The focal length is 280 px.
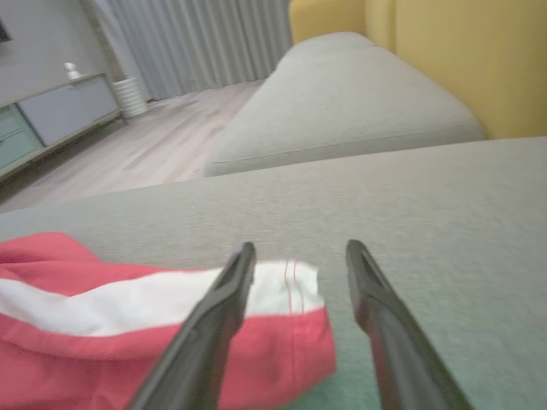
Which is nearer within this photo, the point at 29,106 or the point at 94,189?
the point at 94,189

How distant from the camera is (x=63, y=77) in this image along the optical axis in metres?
2.627

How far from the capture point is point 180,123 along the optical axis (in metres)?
2.422

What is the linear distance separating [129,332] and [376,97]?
606 mm

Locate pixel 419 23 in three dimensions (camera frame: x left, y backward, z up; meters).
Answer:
(-0.465, -0.894, 0.584)

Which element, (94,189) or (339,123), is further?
(94,189)

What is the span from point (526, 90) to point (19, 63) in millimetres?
3120

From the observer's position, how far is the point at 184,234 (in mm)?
272

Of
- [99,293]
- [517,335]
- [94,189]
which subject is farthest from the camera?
[94,189]

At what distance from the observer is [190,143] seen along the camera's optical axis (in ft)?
6.260

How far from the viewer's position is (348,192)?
274 mm

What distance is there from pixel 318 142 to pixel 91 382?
0.461 metres

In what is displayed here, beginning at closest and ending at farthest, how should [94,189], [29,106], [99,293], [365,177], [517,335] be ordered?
[517,335]
[99,293]
[365,177]
[94,189]
[29,106]

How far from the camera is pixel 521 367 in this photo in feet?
0.380

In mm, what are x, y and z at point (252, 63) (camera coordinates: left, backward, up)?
(236, -3458, 1657)

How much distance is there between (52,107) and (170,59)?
1.805 m

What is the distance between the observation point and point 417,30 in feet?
2.984

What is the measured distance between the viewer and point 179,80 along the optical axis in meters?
3.713

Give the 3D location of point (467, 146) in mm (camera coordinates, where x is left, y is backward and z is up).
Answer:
(-231, -320, 71)

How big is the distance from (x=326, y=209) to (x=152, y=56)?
4.091 metres

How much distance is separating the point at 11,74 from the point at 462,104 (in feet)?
9.724

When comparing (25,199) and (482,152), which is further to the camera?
(25,199)

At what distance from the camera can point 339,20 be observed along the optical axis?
231.6 centimetres
